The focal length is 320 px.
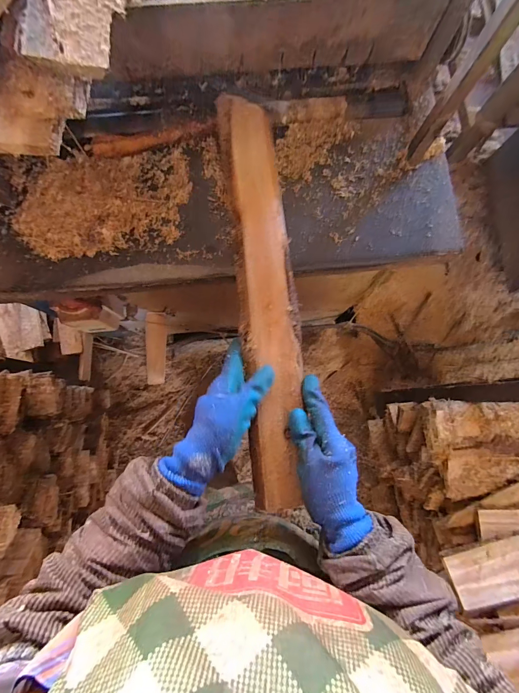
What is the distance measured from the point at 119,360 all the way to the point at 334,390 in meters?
0.854

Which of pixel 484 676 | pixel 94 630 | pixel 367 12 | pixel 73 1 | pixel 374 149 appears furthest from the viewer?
pixel 374 149

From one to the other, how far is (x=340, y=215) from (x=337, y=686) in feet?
1.578

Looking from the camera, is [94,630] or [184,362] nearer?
[94,630]

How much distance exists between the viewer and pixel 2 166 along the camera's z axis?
0.456m

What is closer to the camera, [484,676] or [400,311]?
[484,676]

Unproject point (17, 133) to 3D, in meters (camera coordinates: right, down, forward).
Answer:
(-0.246, -0.217, 0.327)

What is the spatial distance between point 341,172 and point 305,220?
97 mm

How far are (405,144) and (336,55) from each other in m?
0.156

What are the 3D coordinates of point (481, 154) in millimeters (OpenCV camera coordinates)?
(984, -849, 1424)

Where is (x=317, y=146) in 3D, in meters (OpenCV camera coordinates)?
(0.086, -0.300, 0.482)

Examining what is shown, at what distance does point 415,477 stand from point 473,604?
258 millimetres

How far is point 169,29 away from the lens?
1.273 ft

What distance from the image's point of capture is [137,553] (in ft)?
0.989

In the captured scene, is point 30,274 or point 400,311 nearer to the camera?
point 30,274

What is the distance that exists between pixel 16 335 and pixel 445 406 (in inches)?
44.99

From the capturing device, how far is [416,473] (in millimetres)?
820

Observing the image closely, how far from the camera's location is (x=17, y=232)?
0.448m

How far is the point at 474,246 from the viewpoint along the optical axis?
4.715 feet

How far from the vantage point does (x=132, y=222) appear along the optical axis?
45.4 centimetres

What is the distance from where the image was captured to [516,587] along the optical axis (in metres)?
0.618

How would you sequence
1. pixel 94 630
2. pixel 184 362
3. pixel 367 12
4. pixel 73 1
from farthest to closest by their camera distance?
pixel 184 362, pixel 367 12, pixel 73 1, pixel 94 630

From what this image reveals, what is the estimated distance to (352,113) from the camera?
505 mm
